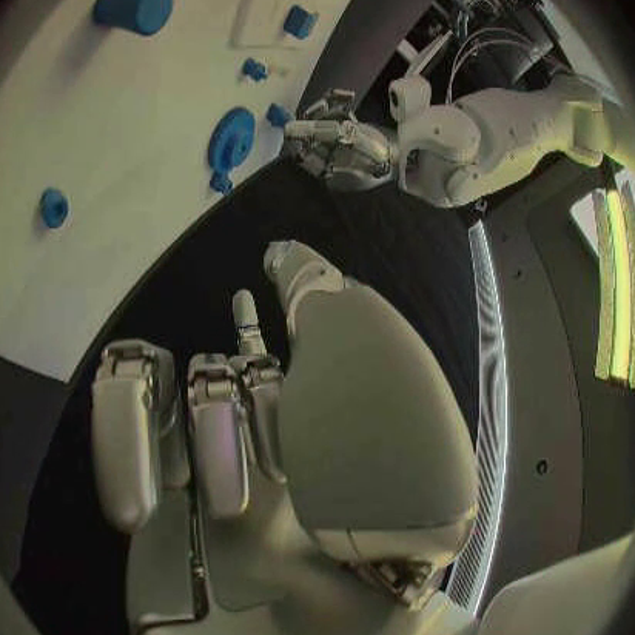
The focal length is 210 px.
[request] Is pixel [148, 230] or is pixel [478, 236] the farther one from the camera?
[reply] Pixel [478, 236]
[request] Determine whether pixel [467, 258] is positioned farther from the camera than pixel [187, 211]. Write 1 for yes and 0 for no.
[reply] 1
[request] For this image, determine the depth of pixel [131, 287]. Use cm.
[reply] Around 17 centimetres
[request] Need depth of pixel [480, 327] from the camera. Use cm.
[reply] Around 153 centimetres
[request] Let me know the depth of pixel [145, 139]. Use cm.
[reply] Around 9 centimetres
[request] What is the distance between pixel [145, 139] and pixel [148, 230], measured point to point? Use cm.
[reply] Around 8 centimetres
